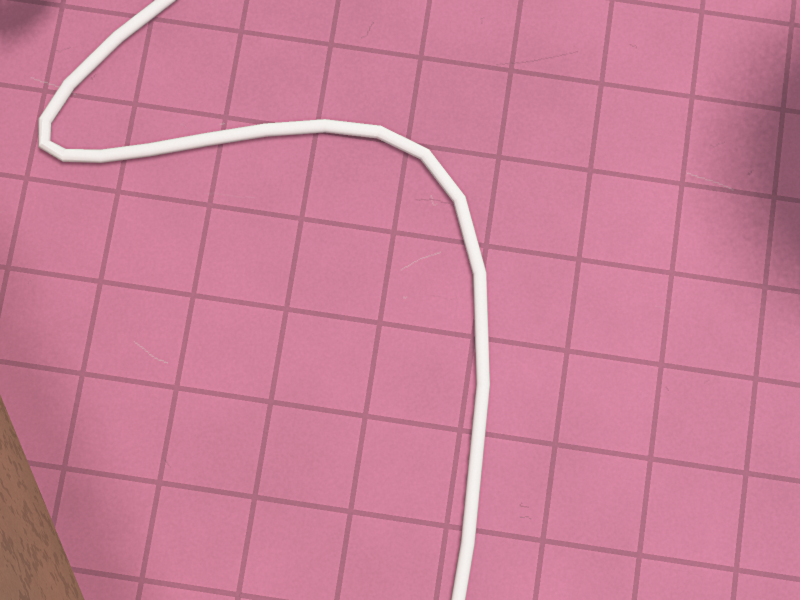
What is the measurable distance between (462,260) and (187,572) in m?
0.09

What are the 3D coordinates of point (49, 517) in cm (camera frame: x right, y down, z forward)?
(-7.7, 4.8, 32.3)

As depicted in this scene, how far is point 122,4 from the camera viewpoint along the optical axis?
349mm

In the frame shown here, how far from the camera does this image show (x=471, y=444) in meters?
0.33

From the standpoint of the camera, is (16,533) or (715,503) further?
(715,503)

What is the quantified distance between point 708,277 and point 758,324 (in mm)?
15

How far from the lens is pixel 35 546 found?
11.68 inches

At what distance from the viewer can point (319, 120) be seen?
34.1cm

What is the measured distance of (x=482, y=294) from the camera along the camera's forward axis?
0.33 meters

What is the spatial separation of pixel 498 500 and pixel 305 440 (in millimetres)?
45

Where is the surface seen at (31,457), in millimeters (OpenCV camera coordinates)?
(-82, 35, 327)

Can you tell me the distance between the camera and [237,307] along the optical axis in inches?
13.17

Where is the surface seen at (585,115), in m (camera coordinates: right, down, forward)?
(0.044, -0.043, 0.344)

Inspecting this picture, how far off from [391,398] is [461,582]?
4.4 cm

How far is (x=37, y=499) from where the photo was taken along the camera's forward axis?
1.047 ft

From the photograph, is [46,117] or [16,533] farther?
[46,117]

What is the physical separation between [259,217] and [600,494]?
0.10 meters

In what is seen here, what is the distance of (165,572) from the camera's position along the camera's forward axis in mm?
323

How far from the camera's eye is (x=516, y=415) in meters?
0.33

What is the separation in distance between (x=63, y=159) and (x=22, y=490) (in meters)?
0.08
